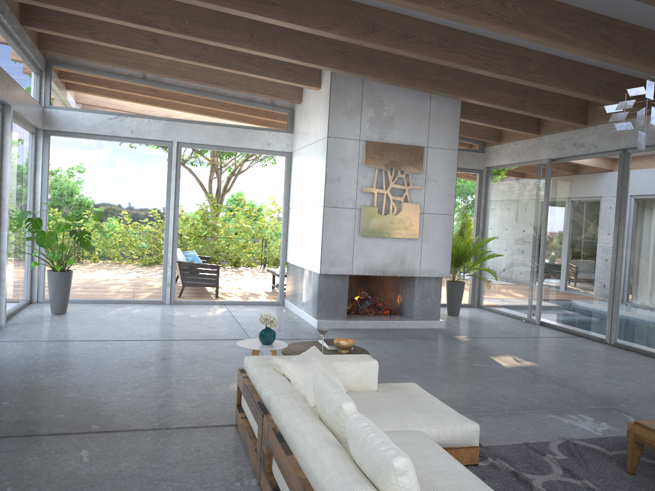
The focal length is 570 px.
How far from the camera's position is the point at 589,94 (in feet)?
22.8

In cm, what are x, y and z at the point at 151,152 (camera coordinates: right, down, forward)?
(-287, -152, 924)

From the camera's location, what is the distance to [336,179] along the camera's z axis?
7930 mm

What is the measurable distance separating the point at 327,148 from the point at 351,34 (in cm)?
207

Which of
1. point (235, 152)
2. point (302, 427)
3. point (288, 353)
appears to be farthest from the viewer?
point (235, 152)

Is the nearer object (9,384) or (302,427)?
(302,427)

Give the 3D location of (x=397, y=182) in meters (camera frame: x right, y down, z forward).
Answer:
(1.01, -0.91, 8.17)

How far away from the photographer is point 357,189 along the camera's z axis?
8.03m

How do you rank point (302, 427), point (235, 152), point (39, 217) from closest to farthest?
point (302, 427), point (39, 217), point (235, 152)

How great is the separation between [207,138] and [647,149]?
654cm

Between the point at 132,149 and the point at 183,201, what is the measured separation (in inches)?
44.7

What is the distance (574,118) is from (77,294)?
26.5 ft

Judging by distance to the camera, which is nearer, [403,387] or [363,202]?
[403,387]

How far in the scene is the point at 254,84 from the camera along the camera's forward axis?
9089mm

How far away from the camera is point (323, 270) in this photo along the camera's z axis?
7.95 meters

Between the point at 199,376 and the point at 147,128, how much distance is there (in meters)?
5.24

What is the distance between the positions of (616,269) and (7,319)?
8.27 m

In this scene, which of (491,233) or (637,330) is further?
(491,233)

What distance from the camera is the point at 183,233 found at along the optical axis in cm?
945

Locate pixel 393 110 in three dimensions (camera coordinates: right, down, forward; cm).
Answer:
(94, -193, 813)

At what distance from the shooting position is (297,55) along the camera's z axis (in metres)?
7.06

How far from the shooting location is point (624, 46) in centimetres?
564

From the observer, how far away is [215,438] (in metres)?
3.82
